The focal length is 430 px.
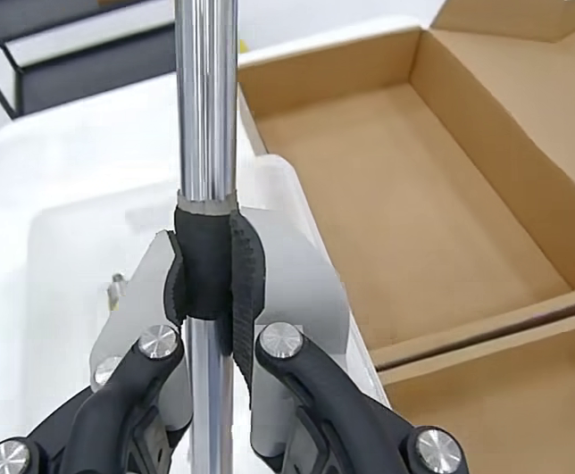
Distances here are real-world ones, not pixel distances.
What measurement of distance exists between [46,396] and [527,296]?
1.283 feet

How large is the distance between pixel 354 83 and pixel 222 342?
431mm

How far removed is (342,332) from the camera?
0.093 meters

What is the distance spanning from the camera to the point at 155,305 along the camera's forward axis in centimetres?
9.3

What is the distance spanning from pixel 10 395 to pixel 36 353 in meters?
0.035

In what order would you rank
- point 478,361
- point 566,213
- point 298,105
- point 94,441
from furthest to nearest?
point 298,105
point 566,213
point 478,361
point 94,441

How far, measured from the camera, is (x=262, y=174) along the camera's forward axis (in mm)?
326

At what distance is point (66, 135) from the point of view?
471mm

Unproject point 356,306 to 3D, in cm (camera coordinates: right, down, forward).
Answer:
(5.1, 6.1, 36.0)

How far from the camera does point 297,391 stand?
0.255 feet

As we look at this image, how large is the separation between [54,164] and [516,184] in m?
0.465

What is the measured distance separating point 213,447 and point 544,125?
39.9 cm

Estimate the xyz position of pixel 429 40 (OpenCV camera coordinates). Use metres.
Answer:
(0.146, -0.208, 0.466)

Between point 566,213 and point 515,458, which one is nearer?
point 515,458

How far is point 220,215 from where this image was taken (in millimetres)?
109

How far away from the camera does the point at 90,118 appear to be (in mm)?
487

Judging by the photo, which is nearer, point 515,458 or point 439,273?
point 515,458

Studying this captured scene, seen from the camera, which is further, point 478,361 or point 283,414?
point 478,361

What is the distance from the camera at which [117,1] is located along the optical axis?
1180 mm

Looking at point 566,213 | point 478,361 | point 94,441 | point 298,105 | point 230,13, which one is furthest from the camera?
point 298,105

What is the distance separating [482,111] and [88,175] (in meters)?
0.403

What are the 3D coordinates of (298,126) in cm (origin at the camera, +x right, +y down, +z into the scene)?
(0.4, -11.7, 47.6)

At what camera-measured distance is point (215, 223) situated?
10.8 cm
